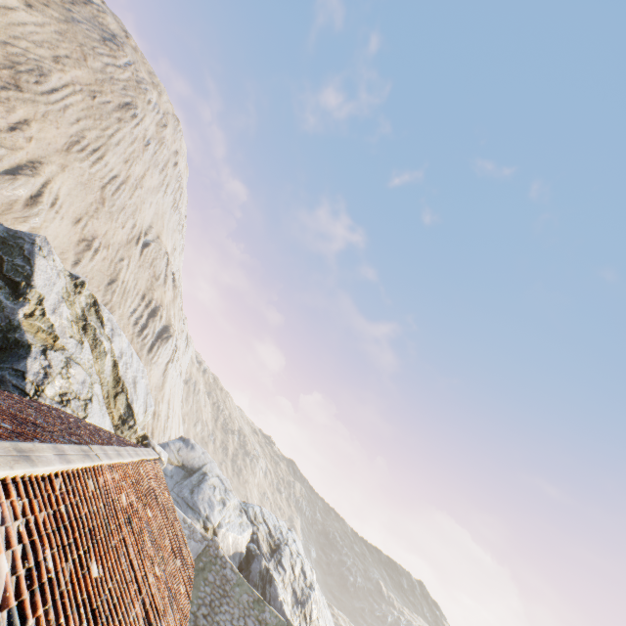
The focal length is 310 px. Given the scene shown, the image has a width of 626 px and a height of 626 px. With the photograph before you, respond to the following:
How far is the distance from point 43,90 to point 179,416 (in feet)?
156

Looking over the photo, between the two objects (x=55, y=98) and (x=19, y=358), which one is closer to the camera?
(x=19, y=358)

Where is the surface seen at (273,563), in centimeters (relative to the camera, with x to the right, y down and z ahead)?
(-311, 1968, 2455)

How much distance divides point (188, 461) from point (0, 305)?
53.7 ft

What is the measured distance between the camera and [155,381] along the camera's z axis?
4162 centimetres

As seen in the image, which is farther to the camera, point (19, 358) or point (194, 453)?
point (194, 453)

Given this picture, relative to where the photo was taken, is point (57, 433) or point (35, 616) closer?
point (35, 616)

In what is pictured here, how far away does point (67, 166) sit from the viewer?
35.3 metres

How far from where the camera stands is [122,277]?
135 ft

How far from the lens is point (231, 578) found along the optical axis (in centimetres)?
1781

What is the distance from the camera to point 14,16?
33.0 m

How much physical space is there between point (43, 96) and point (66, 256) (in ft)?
58.9

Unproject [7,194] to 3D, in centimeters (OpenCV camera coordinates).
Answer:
(-2571, -1000, 2633)

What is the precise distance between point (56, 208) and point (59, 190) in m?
2.37

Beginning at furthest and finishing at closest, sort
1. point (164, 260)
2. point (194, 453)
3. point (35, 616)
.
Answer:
point (164, 260) > point (194, 453) > point (35, 616)

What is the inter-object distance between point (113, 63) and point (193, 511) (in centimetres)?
6513

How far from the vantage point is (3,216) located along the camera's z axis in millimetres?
25516

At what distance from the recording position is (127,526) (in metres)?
6.13

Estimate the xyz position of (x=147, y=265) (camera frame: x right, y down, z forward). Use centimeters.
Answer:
(-2581, -738, 4872)

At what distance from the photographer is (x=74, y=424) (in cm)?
923

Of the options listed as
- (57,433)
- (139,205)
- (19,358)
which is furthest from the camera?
(139,205)

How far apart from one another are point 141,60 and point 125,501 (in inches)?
3324

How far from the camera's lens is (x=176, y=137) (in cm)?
7069
